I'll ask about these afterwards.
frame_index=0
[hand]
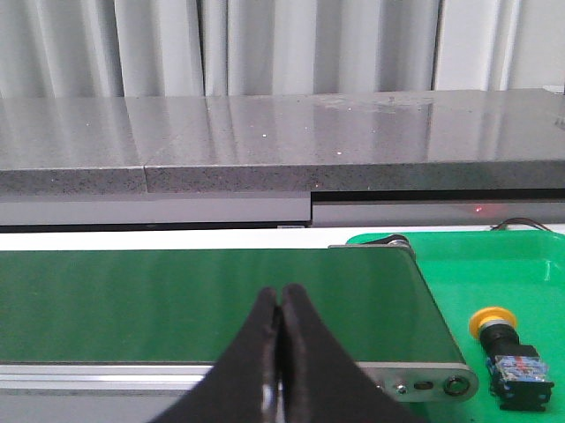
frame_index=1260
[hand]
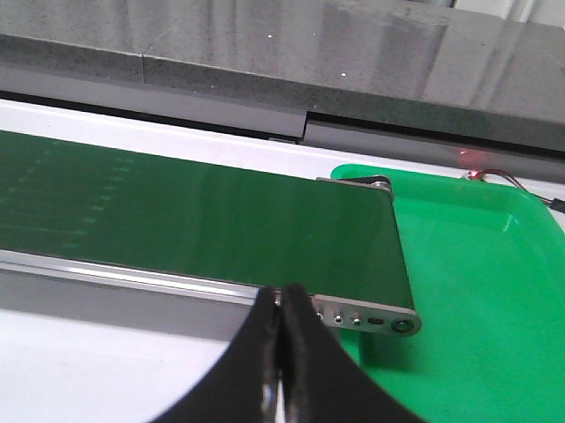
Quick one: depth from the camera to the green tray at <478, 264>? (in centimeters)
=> 47.2 cm.
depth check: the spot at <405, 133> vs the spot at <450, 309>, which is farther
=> The spot at <405, 133>.
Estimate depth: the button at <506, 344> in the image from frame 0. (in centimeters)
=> 34.2 cm.
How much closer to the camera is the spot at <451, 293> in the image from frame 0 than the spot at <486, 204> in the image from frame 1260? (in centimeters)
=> 8.3 cm.
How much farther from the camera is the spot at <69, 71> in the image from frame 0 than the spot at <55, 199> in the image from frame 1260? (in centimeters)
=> 78.4 cm.
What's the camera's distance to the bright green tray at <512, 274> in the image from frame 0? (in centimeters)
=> 48.8 cm.
